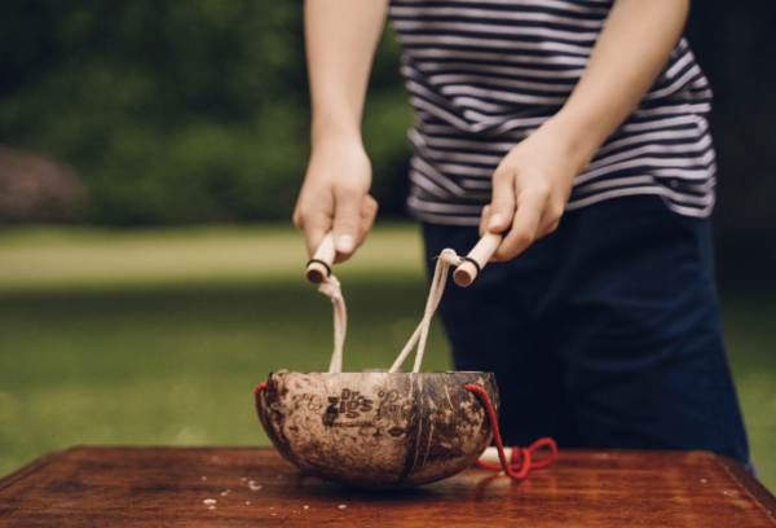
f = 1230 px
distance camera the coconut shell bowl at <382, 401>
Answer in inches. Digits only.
25.9

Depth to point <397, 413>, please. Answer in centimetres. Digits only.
65.8

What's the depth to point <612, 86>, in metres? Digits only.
0.778

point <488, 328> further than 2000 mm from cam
no

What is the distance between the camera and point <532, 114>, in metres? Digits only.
0.905

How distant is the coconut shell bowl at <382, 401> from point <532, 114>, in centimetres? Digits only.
32.6

